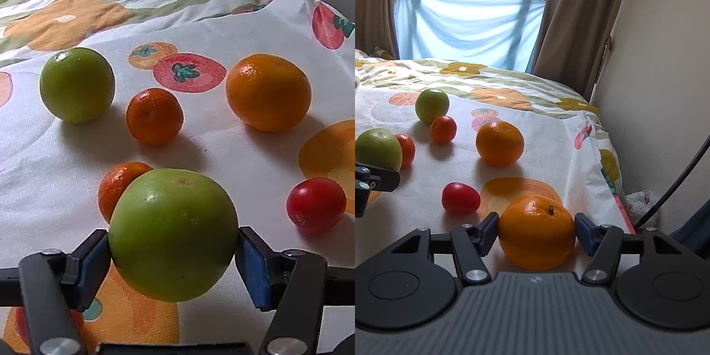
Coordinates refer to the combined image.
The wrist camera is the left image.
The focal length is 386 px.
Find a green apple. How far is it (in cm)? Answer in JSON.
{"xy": [174, 234], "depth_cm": 12.4}
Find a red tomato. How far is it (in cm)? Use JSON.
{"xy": [315, 205], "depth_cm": 18.9}
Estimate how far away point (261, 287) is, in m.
0.11
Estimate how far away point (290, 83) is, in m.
0.24
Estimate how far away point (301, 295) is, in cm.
8.0
